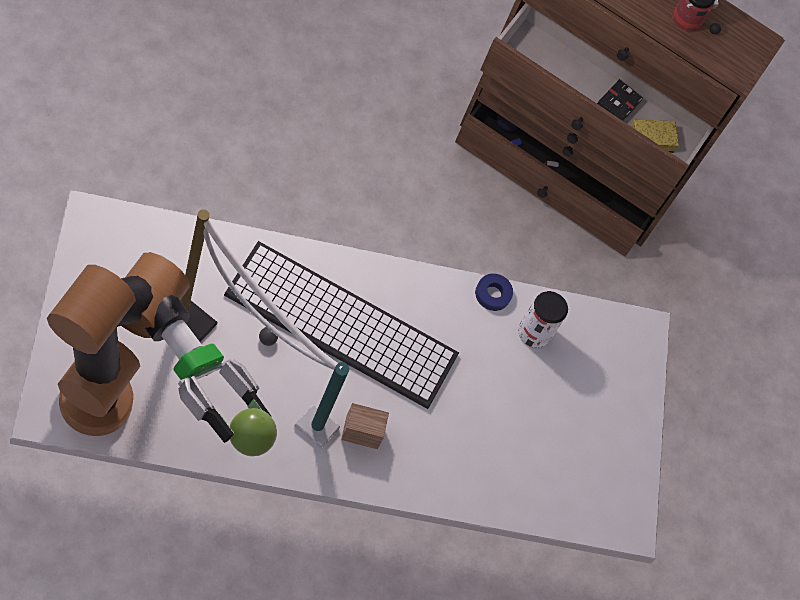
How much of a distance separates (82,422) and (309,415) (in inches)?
16.02

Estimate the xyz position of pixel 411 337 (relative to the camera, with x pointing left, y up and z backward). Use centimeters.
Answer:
(-2.2, -7.0, -333.4)

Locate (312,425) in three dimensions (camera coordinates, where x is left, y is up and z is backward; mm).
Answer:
(158, -226, -3213)

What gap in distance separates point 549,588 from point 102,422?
1.394 m

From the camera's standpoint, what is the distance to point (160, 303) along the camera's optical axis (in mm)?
2937

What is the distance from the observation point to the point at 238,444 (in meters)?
2.878

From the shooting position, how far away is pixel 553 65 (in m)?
4.192

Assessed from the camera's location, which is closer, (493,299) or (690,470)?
(493,299)

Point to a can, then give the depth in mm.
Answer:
(543, 319), 3289 mm

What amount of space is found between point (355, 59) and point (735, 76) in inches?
43.94

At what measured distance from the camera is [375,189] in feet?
14.686

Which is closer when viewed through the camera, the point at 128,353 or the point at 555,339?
the point at 128,353

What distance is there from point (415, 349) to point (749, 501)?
134.3 centimetres

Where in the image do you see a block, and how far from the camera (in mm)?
[365, 426], 3191 mm

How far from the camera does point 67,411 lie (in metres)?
3.120

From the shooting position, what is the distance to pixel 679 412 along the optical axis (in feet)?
14.368

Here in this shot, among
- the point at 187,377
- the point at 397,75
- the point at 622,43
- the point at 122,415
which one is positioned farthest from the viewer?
the point at 397,75

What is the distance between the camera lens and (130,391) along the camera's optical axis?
315.9cm

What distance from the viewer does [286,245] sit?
3.383m
